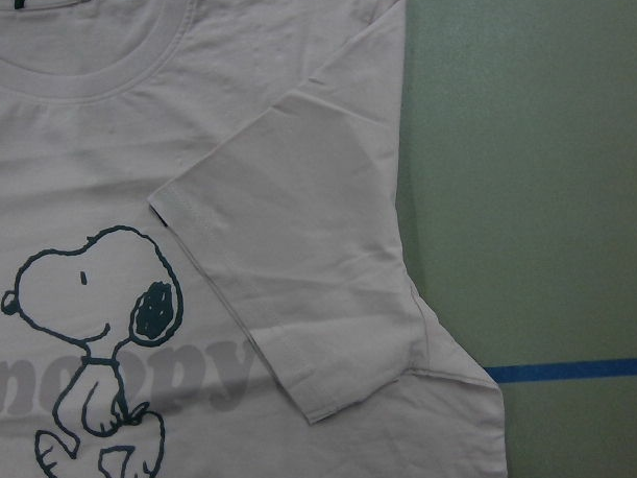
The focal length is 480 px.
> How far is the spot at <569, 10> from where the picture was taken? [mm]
291
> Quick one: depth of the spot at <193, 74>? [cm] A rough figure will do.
31
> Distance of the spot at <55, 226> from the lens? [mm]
311
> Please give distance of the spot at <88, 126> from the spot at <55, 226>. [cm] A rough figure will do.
7
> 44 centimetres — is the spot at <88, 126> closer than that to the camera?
Yes
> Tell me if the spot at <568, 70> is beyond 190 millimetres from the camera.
Yes
